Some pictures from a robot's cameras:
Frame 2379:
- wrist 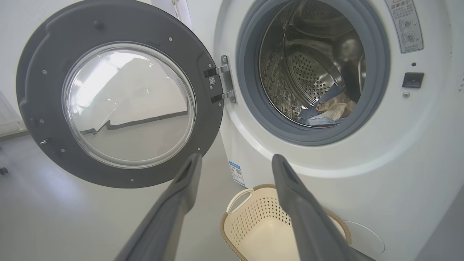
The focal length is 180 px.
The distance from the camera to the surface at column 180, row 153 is 526 millimetres.
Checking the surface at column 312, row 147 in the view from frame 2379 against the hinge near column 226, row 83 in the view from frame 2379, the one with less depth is the surface at column 312, row 147 in the view from frame 2379.
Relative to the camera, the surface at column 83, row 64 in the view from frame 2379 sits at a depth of 365 millimetres.
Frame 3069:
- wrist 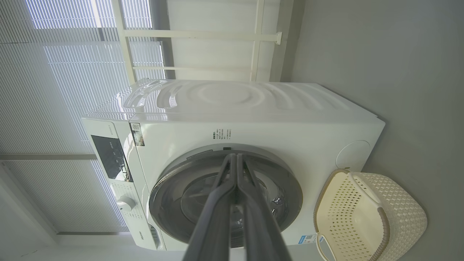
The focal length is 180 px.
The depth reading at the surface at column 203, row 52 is 1240 millimetres.
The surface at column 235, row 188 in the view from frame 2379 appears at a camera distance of 795 millimetres.
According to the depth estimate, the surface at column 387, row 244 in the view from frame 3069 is 367 millimetres from the camera.
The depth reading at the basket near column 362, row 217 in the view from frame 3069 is 600 millimetres.
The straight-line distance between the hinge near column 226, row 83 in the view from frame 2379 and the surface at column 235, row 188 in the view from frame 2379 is 462 millimetres.
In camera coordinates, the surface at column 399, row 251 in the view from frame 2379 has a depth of 369 millimetres.
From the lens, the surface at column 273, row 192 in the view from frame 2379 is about 574 millimetres away.
